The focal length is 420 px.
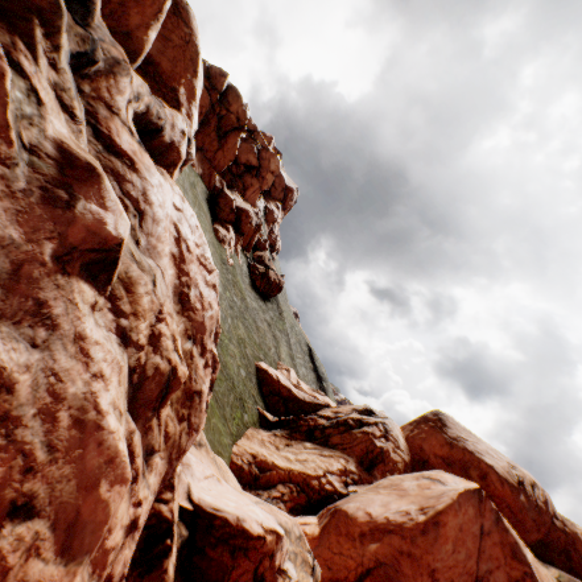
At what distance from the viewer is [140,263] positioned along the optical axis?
4.74 m

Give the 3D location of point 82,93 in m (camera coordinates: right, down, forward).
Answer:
(-2.28, -2.16, 4.46)

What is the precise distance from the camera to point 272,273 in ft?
216

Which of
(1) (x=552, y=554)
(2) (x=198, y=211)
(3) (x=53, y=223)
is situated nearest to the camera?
(3) (x=53, y=223)

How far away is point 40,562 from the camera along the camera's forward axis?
11.1ft

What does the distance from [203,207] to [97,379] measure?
51252 millimetres

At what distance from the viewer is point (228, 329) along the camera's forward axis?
148 ft

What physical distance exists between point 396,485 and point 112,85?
2896 cm

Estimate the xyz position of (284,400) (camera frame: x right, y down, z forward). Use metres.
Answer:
(-0.88, 12.06, 46.89)

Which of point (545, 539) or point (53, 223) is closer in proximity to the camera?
point (53, 223)

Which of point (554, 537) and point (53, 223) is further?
point (554, 537)

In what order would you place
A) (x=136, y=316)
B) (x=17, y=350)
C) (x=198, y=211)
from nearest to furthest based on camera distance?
(x=17, y=350)
(x=136, y=316)
(x=198, y=211)

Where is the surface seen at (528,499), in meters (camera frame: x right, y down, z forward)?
(19.59, 17.27, 36.24)

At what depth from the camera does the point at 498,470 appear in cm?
3609

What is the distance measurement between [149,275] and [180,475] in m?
9.84

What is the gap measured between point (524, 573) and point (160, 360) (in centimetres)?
2968

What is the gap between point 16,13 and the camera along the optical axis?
315 cm

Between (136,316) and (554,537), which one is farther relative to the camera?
(554,537)

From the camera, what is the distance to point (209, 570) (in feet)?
37.2

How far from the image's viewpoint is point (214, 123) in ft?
181

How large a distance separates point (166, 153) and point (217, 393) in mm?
31387

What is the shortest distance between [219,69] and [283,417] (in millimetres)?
45341

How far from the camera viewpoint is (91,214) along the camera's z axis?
3560 mm
